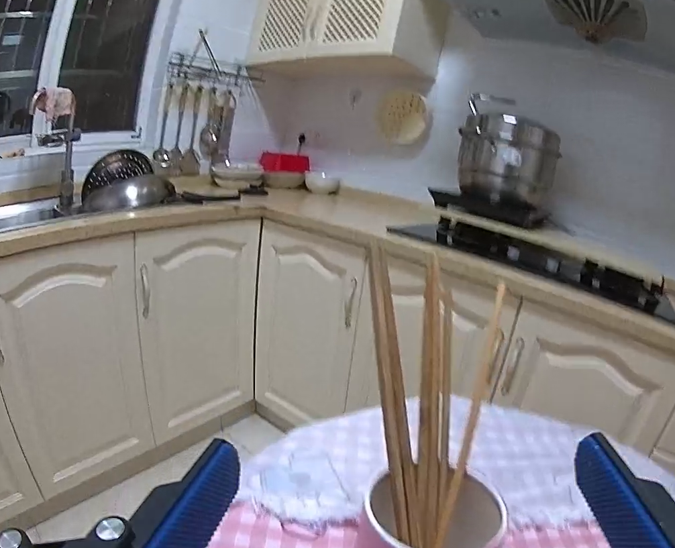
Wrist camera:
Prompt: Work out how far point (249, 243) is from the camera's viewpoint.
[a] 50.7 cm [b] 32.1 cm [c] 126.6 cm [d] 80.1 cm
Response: [c] 126.6 cm

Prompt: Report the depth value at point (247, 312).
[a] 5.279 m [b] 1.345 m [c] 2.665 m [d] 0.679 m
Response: [b] 1.345 m

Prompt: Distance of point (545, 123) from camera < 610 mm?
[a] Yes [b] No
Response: [b] No

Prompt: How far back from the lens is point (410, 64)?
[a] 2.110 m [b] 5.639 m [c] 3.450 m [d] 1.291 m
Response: [d] 1.291 m

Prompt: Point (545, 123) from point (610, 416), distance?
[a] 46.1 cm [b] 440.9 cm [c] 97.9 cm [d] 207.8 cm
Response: [c] 97.9 cm

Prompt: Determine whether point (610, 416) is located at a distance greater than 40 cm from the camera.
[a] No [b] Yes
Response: [b] Yes

